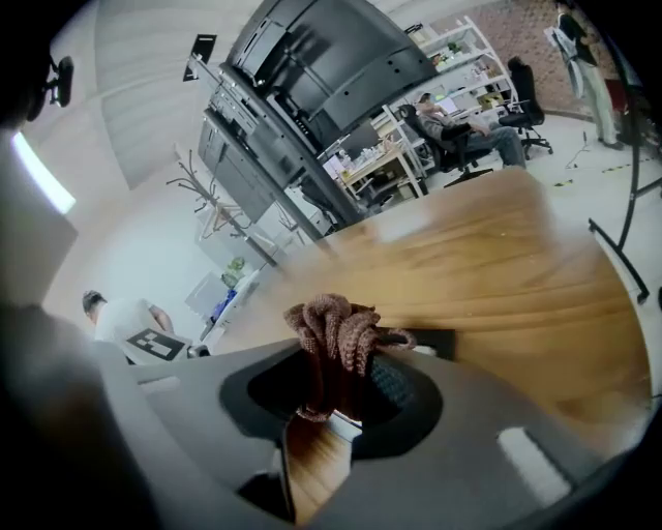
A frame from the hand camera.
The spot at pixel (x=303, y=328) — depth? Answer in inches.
3.8 in from the camera.
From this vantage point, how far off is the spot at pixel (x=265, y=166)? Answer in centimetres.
58.7 cm.
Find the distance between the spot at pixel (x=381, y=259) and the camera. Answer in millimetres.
The depth is 275 mm.
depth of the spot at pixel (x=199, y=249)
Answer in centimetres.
Looks like 167.4 cm.
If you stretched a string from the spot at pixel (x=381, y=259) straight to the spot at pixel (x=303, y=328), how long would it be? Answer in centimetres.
Estimated: 21.5 cm.
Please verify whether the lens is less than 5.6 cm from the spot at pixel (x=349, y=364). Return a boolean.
False
